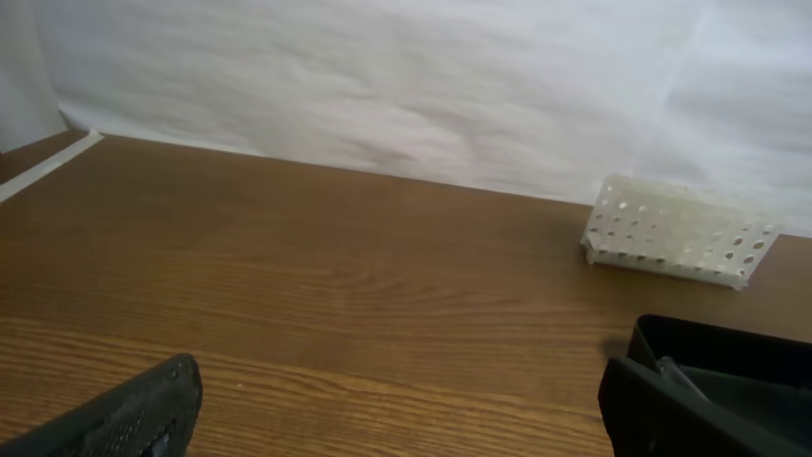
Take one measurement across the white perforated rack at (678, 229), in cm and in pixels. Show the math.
True size ≈ 19.9 cm
Opposite edges: (588, 216), (769, 249)
Size in the image = √((769 - 588)² + (249 - 216)²) = 184 px
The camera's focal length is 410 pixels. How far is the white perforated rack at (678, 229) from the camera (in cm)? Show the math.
Depth = focal length × true size / size in the image = 410 × 19.9 / 184 = 44.3 cm
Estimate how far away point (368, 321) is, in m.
0.359
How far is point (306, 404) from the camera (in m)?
0.282
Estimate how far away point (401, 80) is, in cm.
57.1
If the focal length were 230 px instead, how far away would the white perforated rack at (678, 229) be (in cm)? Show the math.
Depth = focal length × true size / size in the image = 230 × 19.9 / 184 = 24.9 cm
